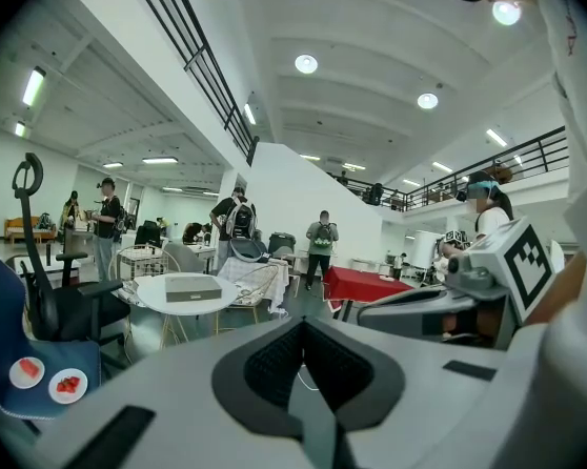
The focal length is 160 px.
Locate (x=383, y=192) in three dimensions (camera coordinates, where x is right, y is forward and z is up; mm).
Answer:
(3718, 5966, 1762)

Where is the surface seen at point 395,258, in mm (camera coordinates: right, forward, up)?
(4613, 6413, -1061)

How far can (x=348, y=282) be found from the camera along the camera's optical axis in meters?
1.086

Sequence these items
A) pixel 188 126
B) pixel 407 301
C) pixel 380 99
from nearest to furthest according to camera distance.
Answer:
pixel 407 301 < pixel 188 126 < pixel 380 99

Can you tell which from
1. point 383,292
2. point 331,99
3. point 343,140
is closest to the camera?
point 383,292

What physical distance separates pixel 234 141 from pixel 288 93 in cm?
321.3

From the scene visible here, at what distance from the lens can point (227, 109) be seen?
278.6cm

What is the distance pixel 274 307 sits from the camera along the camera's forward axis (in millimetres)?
1603

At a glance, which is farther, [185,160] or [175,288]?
[185,160]

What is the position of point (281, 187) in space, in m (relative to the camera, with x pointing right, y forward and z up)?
(-0.332, 4.225, 1.267)

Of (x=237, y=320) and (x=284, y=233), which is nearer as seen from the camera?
(x=237, y=320)

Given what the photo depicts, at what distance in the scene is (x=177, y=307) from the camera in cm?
49.9

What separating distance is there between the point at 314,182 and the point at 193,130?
10.083ft

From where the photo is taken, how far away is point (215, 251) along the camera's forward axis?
131.30 inches

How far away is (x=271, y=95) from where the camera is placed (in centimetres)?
438.1

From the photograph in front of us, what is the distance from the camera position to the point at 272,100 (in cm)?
459.9

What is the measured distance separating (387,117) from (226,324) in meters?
7.452

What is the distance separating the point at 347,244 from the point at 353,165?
5.906 meters

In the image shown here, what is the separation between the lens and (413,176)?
690.9 centimetres

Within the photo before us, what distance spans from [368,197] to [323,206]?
9.781 feet

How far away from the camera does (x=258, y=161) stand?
4.318 meters

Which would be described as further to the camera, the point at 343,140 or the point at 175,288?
the point at 343,140

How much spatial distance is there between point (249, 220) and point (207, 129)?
1.747 m
